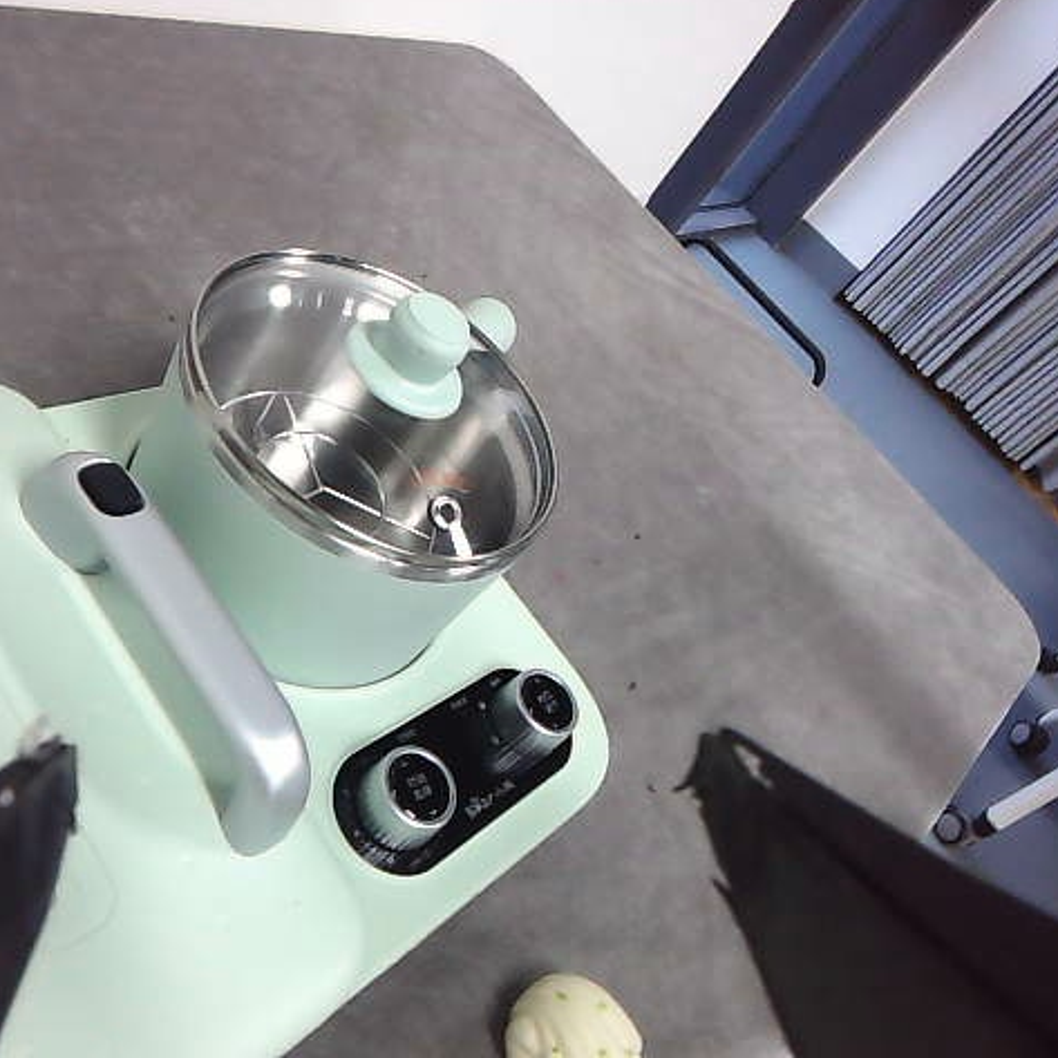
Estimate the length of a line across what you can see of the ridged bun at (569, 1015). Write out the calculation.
Actual size: about 4.8 cm
Endpoints: (511, 1015), (627, 1015)
Size in pixels = 627 - 511 = 116 px
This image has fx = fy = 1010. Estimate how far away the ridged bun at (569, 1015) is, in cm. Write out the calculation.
Distance = focal length * actual size / size in pixels = 1010 * 4.8 / 116 = 41.8 cm
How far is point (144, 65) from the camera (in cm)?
73.8
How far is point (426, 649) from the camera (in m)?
0.44
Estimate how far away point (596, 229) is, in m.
0.93
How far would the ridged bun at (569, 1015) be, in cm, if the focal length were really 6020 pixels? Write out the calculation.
Distance = focal length * actual size / size in pixels = 6020 * 4.8 / 116 = 249.1 cm
